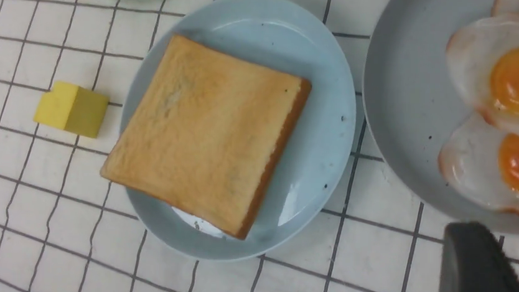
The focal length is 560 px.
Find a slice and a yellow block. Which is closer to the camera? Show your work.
Slice: at (200, 145), depth ≈ 39.5 cm
Yellow block: at (70, 109), depth ≈ 44.2 cm
Depths: 39.5 < 44.2
Closer to the camera: slice
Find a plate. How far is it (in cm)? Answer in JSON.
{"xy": [416, 111], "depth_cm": 36.4}
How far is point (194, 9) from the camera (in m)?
0.46
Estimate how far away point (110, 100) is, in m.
0.48
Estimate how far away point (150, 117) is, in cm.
41.1
